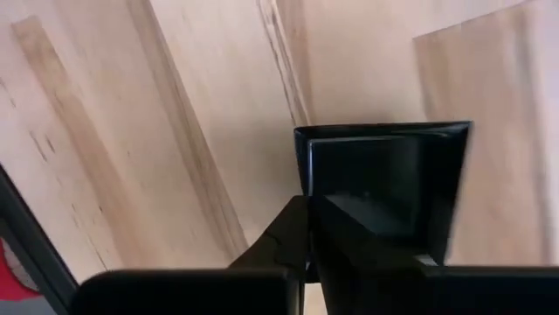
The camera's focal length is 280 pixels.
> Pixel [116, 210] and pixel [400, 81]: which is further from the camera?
pixel [116, 210]
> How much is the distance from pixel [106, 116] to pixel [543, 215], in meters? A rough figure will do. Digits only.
0.19
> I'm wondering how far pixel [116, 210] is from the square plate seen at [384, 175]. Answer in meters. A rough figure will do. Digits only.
0.12
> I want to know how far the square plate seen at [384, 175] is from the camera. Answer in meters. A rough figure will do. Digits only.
0.11
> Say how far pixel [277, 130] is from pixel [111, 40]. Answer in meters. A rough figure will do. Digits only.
0.07
